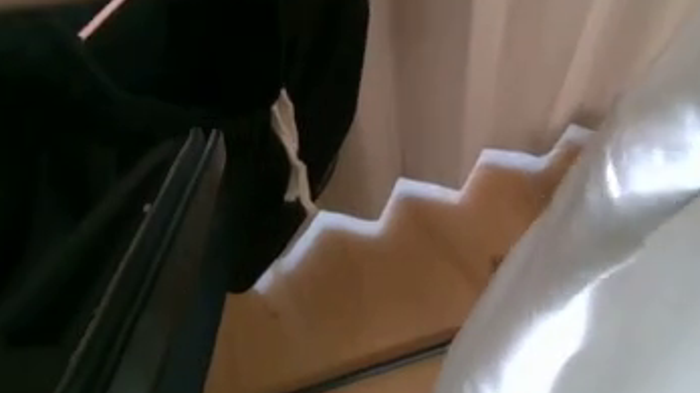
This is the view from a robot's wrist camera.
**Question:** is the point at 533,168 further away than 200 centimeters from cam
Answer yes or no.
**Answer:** no

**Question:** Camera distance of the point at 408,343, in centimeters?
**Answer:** 125.6 centimeters

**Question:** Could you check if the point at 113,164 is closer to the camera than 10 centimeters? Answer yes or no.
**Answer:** no

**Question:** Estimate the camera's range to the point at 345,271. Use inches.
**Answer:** 53.4 inches

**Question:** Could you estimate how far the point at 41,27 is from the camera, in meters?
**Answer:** 0.262 meters

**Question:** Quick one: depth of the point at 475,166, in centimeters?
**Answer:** 138.8 centimeters

